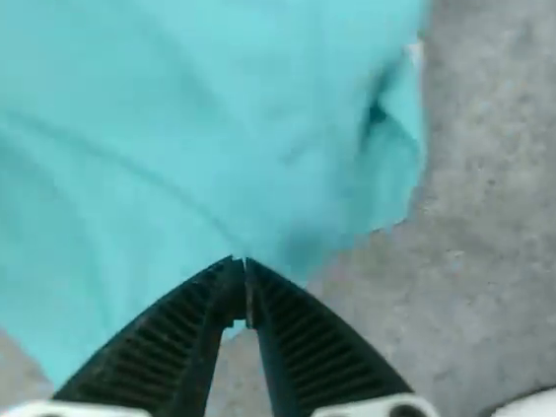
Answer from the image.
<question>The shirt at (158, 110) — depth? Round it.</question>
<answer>Around 14 cm</answer>
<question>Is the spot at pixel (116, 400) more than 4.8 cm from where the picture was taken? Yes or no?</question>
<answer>Yes</answer>
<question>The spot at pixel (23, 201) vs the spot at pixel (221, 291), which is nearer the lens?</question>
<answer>The spot at pixel (221, 291)</answer>
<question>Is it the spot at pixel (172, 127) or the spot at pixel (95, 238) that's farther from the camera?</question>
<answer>The spot at pixel (95, 238)</answer>
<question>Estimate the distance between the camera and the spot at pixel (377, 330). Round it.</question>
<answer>Around 18 cm</answer>
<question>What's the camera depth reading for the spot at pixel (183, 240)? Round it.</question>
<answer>Around 16 cm</answer>
